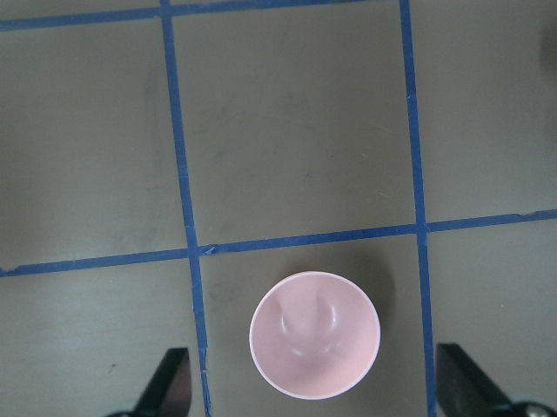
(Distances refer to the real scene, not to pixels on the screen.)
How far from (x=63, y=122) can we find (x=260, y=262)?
235 mm

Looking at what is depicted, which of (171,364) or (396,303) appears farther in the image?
(396,303)

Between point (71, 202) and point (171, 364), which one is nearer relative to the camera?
point (171, 364)

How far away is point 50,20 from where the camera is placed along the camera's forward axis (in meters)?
0.38

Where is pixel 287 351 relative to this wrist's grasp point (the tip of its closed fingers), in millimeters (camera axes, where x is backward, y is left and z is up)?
(-251, 4, -86)

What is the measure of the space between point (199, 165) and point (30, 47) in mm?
193

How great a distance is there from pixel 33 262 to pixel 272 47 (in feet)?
1.04

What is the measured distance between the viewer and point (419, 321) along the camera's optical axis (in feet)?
1.40

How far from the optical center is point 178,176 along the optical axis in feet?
1.31

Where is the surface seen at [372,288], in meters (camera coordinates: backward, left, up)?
(-0.422, -0.097, -0.083)

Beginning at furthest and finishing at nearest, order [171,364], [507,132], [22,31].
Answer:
1. [507,132]
2. [22,31]
3. [171,364]

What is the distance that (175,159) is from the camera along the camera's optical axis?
15.64 inches

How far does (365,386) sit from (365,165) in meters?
0.23

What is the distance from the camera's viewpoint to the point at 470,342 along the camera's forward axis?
432mm

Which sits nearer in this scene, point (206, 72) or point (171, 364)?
point (171, 364)

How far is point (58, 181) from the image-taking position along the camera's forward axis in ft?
1.29

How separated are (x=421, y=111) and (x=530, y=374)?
0.31 meters

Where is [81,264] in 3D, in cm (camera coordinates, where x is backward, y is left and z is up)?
(-40.1, 19.7, -5.4)

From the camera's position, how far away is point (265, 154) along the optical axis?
15.82 inches

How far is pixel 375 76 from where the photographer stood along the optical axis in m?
0.40

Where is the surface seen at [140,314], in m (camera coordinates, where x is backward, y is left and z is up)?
(-0.409, 0.141, -0.106)

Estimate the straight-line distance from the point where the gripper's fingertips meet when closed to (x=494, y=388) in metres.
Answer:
0.07

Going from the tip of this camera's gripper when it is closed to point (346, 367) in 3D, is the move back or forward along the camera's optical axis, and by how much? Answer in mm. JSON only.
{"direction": "forward", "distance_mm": 229}

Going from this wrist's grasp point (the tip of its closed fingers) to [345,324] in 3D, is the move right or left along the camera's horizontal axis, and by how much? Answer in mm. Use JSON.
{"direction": "right", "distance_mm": 54}

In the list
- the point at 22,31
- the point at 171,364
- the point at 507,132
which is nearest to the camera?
the point at 171,364

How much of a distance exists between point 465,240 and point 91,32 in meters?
0.42

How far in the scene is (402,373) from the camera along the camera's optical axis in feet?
1.42
